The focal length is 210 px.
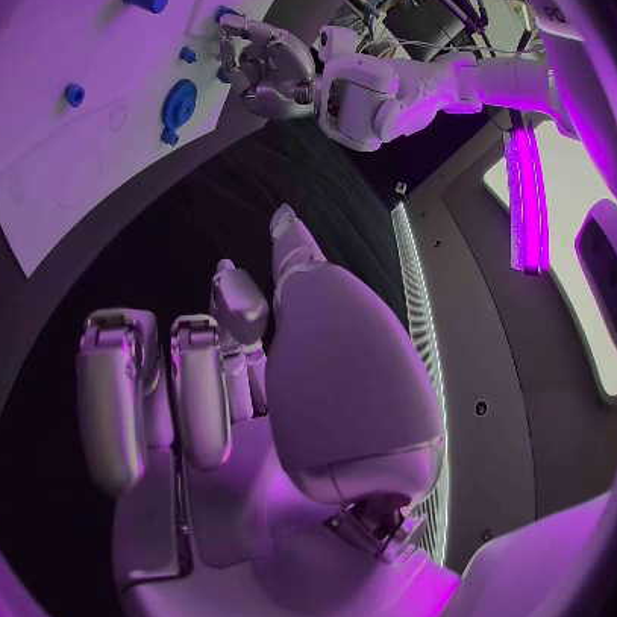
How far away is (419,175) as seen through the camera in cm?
237.0

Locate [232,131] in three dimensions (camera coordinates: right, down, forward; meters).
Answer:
(-0.199, -0.390, 0.448)

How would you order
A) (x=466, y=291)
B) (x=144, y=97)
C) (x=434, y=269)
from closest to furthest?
(x=144, y=97)
(x=466, y=291)
(x=434, y=269)

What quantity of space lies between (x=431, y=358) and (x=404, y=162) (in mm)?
2103

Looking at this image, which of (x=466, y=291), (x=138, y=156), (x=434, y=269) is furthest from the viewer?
(x=434, y=269)

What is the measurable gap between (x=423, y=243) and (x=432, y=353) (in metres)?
1.059

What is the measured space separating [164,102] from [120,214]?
0.165 metres

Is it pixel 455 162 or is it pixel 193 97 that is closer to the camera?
pixel 193 97

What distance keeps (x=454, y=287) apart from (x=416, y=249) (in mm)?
684

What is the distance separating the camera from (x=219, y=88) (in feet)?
0.817

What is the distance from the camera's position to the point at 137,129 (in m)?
0.150

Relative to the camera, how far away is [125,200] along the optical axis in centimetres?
22.0

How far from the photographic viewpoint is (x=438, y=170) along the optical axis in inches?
86.17

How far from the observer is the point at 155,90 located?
0.136 metres

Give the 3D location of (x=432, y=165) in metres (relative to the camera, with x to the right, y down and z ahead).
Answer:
(1.727, -1.500, 2.239)

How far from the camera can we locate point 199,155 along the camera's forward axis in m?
0.371

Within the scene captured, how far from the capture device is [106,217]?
0.195 meters

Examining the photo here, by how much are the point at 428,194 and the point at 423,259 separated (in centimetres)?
87.8

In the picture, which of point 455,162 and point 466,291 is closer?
point 466,291

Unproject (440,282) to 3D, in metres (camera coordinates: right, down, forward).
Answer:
(1.193, -0.171, 1.639)

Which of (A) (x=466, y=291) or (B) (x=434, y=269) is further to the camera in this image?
(B) (x=434, y=269)

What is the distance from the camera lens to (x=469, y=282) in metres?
1.394

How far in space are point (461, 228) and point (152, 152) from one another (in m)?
2.282
